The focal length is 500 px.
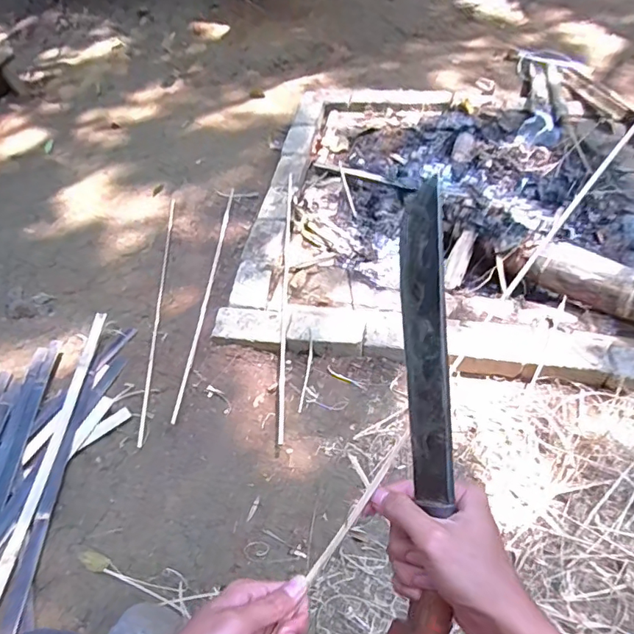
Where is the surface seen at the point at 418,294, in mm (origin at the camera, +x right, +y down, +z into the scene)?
(70, -12, 356)

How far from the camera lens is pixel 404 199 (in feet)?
6.38

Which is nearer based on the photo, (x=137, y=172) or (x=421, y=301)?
(x=421, y=301)

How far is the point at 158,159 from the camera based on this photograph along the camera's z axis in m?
2.28

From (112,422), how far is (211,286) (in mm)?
552

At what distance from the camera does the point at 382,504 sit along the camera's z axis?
32.9 cm

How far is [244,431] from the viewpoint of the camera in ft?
4.09

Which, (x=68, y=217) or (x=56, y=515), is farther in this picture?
(x=68, y=217)

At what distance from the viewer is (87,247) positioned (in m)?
1.85

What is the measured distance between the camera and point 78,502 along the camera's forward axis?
110.6 cm

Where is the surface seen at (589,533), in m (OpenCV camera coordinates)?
(0.570, 0.455, 0.993)

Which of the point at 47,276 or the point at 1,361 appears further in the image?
the point at 47,276

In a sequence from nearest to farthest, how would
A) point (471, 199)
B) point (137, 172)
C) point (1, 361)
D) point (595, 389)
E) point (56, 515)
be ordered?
point (56, 515)
point (595, 389)
point (1, 361)
point (471, 199)
point (137, 172)

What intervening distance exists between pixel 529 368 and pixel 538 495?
34.0cm

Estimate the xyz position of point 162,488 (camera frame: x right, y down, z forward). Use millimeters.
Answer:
(-367, 408, 1133)

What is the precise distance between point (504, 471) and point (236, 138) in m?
1.82

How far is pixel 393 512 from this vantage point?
31.6 centimetres

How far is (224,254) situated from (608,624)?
1474 mm

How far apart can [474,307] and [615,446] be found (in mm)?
532

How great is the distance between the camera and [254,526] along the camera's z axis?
3.496ft

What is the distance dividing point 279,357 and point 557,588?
843mm

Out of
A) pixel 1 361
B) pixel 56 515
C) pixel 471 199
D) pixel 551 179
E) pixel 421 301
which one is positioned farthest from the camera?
pixel 551 179

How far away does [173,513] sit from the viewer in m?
1.09
